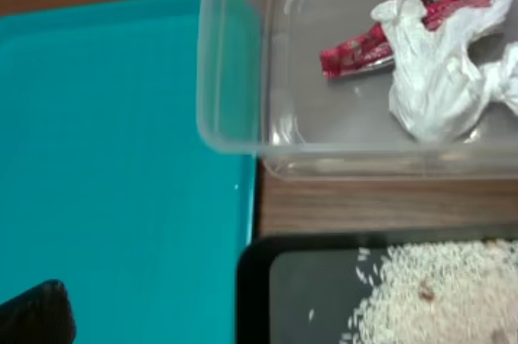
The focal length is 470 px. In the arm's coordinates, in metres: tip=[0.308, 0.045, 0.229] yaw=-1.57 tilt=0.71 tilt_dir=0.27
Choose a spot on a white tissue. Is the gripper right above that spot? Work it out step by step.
White tissue: at (444, 88)
Going straight down, the gripper lands at: (375, 272)
Error right in the picture ≈ 0.050 m
Error up in the picture ≈ 0.109 m
Picture right, in the arm's axes = (cos(yaw), sin(yaw)) = (cos(-1.57), sin(-1.57)) = (0.001, -1.000)
Picture up, in the arm's axes = (-sin(yaw), cos(yaw)) = (1.000, 0.001)
Move = error right × picture right + error up × picture up = 0.050 × (0.001, -1.000) + 0.109 × (1.000, 0.001) = (0.109, -0.050) m
New position = tip + move = (0.308, 0.045) + (0.109, -0.050) = (0.417, -0.005) m
Length of the move = √(0.109² + (-0.050)²) = 0.120 m
Lined up (within 0.02 m)? 0.120 ≥ 0.02, so no
